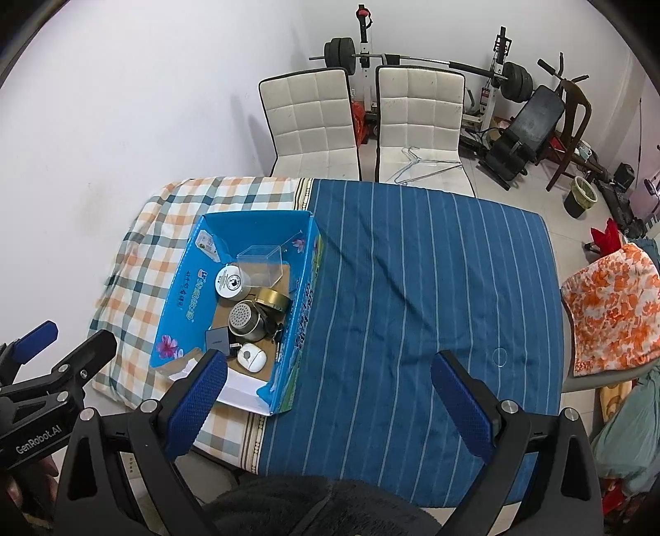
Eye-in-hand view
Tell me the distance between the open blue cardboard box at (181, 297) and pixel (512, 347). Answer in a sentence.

distance from the open blue cardboard box at (181, 297) to pixel (512, 347) is roughly 66.8 cm

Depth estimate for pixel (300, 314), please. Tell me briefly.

The camera sees pixel (300, 314) at a depth of 40.2 cm.

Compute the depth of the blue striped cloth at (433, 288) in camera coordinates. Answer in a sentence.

Seen from the camera, the blue striped cloth at (433, 288) lies at a depth of 46.9 cm.

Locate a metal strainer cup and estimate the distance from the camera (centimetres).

(245, 320), 43.5 cm

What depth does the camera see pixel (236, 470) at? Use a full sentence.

The distance between the camera and pixel (236, 470) comes out to 66.8 cm.

